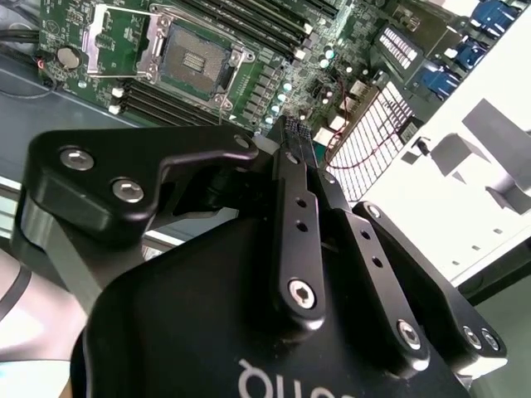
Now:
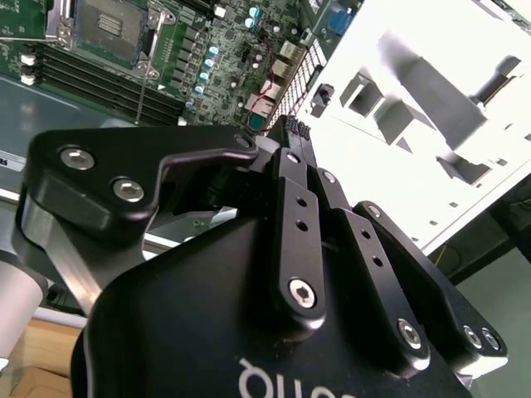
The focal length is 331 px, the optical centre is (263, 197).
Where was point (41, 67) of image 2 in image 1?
[127, 98]
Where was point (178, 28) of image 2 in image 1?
[256, 66]
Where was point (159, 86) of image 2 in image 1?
[231, 116]
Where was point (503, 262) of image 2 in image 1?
[528, 283]
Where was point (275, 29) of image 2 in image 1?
[348, 69]
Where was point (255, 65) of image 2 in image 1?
[324, 101]
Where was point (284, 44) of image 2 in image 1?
[355, 83]
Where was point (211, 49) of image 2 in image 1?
[285, 85]
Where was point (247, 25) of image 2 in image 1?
[322, 65]
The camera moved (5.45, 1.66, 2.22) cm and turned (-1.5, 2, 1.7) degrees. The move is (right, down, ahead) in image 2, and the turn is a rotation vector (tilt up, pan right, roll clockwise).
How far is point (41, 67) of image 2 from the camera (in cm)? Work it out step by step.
In image 1: (127, 98)
Lens distortion: small
Without the rotation = (127, 98) rotated by (1.5, -2, -1.7) degrees = (109, 91)
Shift in x = 109 − 41 = 68 px
Pixels from centre = 109 − 263 = -154 px
Depth = (focal length × move right − pixels from centre × move ahead) ÷ shift = (331 × 5.45 − (-154) × 2.22) ÷ 68 = (1803.95 − (-341.88)) ÷ 68 = 2145.83 ÷ 68 = 31.6 cm
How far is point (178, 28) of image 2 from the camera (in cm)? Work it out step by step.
In image 1: (256, 66)
Lens distortion: small
Without the rotation = (256, 66) rotated by (1.5, -2, -1.7) degrees = (240, 56)
Shift in x = 240 − 178 = 62 px
Pixels from centre = 240 − 263 = -23 px
Depth = (focal length × move right − pixels from centre × move ahead) ÷ shift = (331 × 5.45 − (-23) × 2.22) ÷ 62 = (1803.95 − (-51.06)) ÷ 62 = 1855.01 ÷ 62 = 29.9 cm
